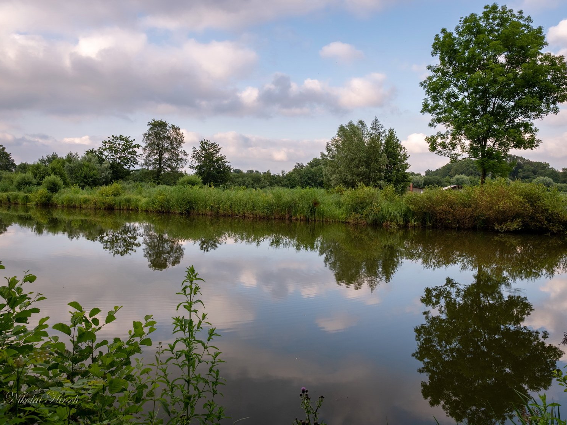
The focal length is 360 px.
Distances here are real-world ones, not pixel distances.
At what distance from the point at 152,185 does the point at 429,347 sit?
1173 inches

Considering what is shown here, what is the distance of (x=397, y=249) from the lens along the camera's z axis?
9881 millimetres

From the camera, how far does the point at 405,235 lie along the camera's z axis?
13.2 meters

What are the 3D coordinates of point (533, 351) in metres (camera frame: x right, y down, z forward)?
(2.56, 1.43, 3.58)

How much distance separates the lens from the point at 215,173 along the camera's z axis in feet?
143

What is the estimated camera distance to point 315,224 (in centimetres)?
1706

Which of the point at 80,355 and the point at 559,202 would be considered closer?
the point at 80,355

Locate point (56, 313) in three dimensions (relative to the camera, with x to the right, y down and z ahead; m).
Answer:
(-2.65, 1.18, 4.29)

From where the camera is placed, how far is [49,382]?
1.53 m

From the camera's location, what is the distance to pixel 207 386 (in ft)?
9.47

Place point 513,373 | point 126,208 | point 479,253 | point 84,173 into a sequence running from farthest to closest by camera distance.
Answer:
point 84,173 → point 126,208 → point 479,253 → point 513,373

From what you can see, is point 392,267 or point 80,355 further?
point 392,267

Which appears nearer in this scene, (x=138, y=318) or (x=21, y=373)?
(x=21, y=373)

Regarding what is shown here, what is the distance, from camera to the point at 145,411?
2613 millimetres

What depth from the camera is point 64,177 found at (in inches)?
1206

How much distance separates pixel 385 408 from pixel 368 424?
0.25 metres

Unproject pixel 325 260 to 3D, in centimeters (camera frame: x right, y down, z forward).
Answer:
(96, 111, 815)

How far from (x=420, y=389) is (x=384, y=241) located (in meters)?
9.00

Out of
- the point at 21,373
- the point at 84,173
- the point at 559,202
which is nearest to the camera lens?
the point at 21,373

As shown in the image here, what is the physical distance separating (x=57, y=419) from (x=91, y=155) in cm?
4291

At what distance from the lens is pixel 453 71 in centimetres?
1941

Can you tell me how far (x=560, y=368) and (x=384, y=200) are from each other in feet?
47.4

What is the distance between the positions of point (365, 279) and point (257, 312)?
261cm
